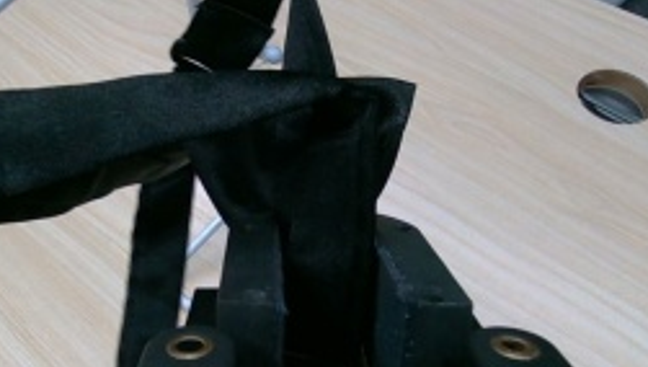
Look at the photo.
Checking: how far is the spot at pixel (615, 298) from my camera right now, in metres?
~0.314 metres
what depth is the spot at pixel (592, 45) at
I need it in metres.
~0.422 metres
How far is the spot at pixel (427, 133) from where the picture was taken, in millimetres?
~378 millimetres
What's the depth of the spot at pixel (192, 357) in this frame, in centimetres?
~6.7 centimetres
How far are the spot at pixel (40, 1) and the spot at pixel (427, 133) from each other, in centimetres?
~33.4 centimetres
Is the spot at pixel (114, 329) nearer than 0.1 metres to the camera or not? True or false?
false
